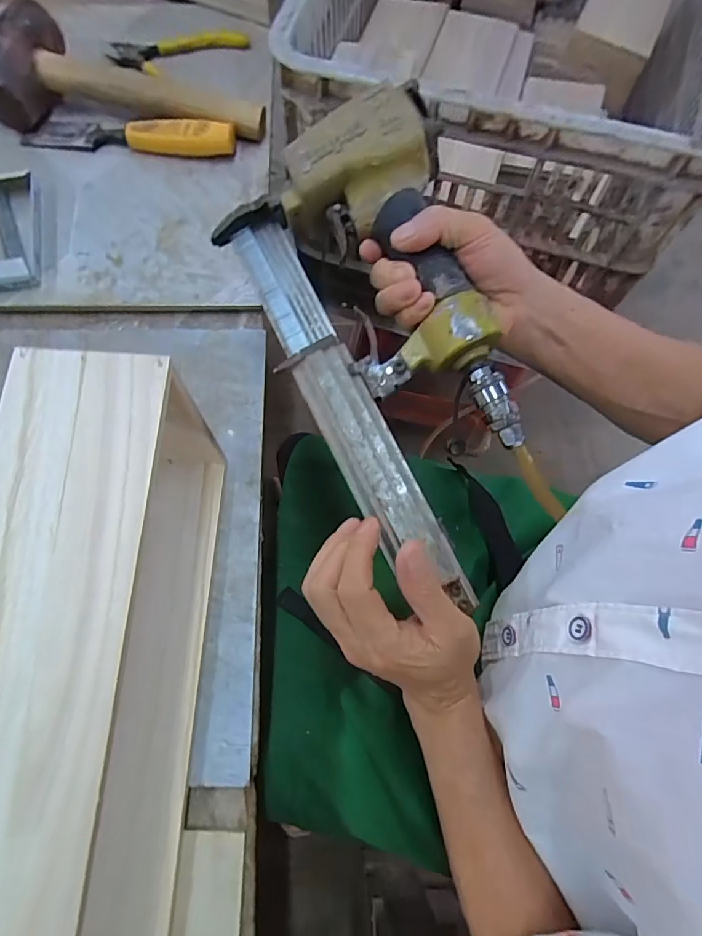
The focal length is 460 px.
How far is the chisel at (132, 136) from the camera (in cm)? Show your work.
Opposite edges: (22, 139), (237, 139)
Real size ≈ 22.6 cm
Apparent size = 237 - 22 = 215 px
Distance from the camera = focal length × real size / apparent size = 460 × 22.6 / 215 = 48.4 cm
